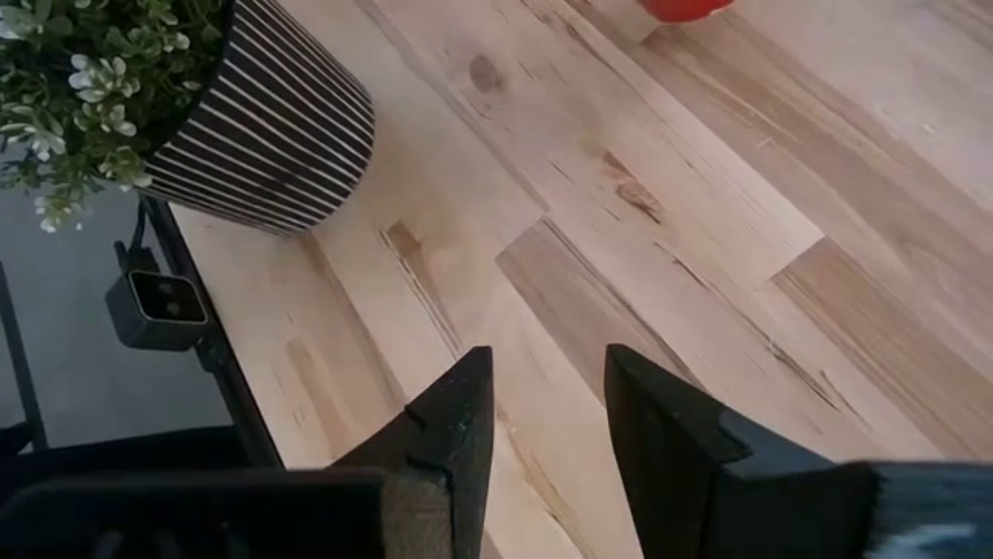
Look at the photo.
How far must the arm move sideways so the gripper is aligned with the striped pot near (259, 163) (meters)? Answer in JSON. Count left as positive.
Answer:
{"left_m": 0.143}
Advance the TCP 0.4 m along its approach direction: would it remain short of the striped pot near (259, 163)? Answer in JSON.
Answer:
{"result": false}
Please tell me if, in the camera image, the end effector must shift up or down to be aimed at the striped pot near (259, 163). Answer in JSON.
Answer:
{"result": "up"}
